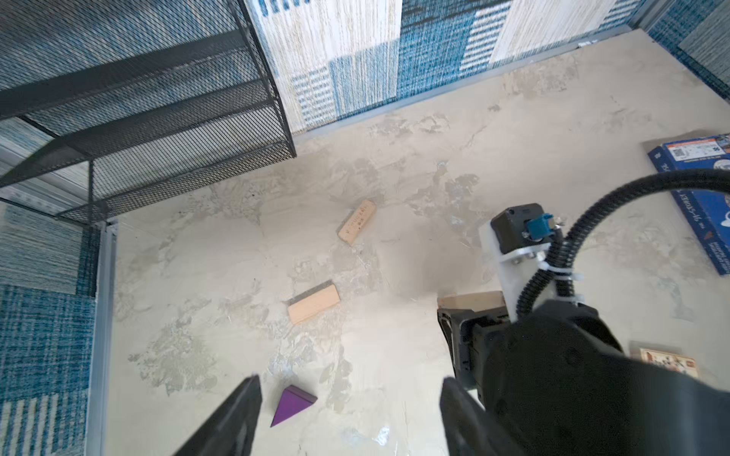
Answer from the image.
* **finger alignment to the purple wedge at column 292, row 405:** 69mm to the left, 243mm down
